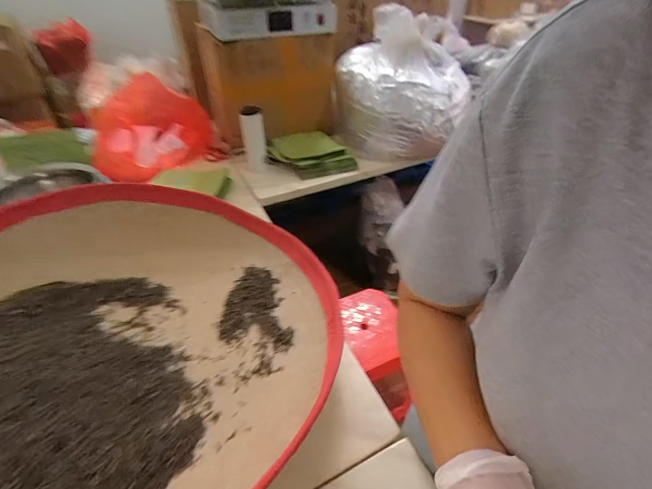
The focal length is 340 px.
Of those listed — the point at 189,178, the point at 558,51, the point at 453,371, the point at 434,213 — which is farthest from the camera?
the point at 189,178

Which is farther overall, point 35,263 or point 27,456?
point 35,263

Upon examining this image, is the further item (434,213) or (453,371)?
(453,371)

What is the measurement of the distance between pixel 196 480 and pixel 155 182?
0.850 m

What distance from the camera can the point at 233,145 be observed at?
1268mm

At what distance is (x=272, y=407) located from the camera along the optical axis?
57.0cm

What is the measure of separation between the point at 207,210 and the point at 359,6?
1479 millimetres

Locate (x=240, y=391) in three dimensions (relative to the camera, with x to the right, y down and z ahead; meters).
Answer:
(-0.154, 0.265, 0.609)

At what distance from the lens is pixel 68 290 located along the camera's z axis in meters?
0.749

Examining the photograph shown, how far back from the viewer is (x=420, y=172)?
1935 mm

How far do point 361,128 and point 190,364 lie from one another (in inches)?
37.57

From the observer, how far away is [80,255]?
786 millimetres

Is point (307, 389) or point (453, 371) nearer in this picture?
point (453, 371)

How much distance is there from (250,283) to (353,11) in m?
1.516

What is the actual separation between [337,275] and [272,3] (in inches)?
42.06

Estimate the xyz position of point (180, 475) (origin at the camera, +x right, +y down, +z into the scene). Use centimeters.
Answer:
(-21.8, 34.4, 50.3)

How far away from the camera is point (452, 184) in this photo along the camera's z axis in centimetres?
23.1

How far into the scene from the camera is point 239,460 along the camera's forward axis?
0.506m

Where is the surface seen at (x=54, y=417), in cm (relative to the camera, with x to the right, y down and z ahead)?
(-41.1, 26.3, 51.2)

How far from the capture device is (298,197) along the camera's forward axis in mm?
1153

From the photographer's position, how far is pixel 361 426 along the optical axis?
22.63 inches

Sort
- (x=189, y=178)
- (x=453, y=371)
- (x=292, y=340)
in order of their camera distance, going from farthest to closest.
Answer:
(x=189, y=178) → (x=292, y=340) → (x=453, y=371)

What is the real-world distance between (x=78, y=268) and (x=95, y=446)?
43.7cm
